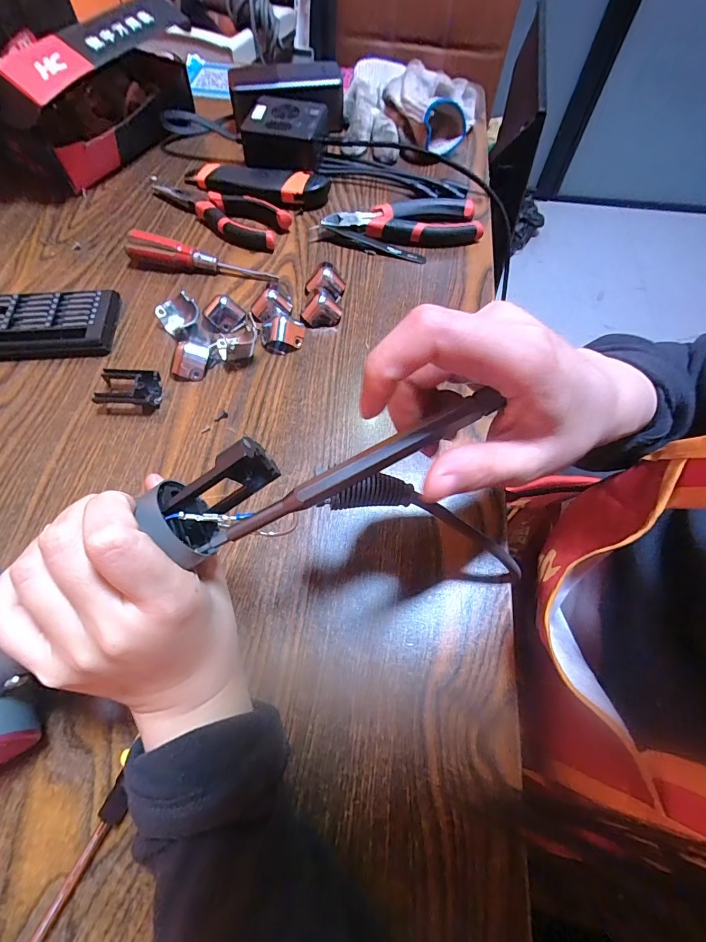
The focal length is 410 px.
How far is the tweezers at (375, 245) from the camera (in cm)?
41.1
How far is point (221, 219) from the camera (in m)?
0.408
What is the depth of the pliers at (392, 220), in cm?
42.1
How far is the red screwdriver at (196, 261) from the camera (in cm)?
38.6
